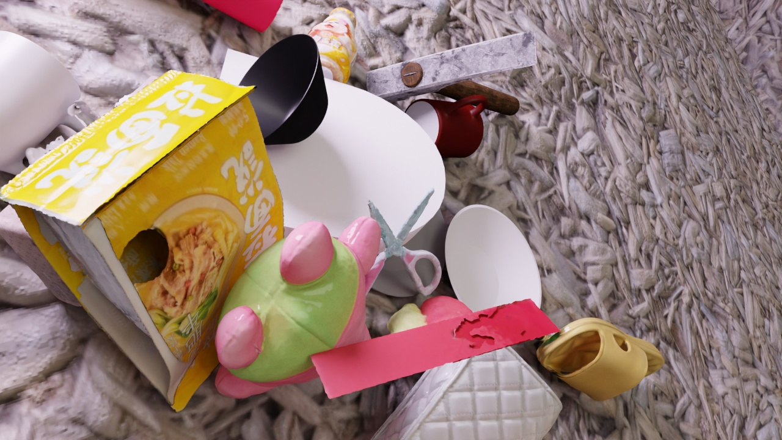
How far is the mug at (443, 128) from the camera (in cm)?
72.2
